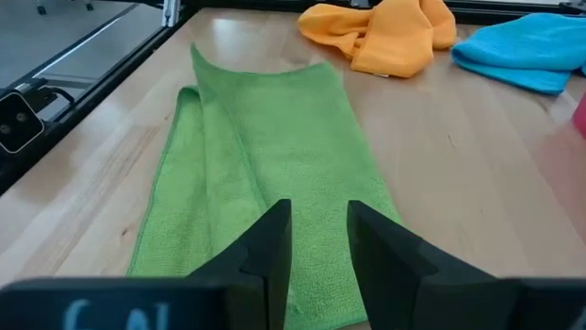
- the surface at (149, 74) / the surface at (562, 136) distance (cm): 48.9
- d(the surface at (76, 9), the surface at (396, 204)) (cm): 365.8
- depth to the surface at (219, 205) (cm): 24.5
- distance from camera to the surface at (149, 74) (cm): 40.5
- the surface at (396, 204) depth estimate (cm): 24.6
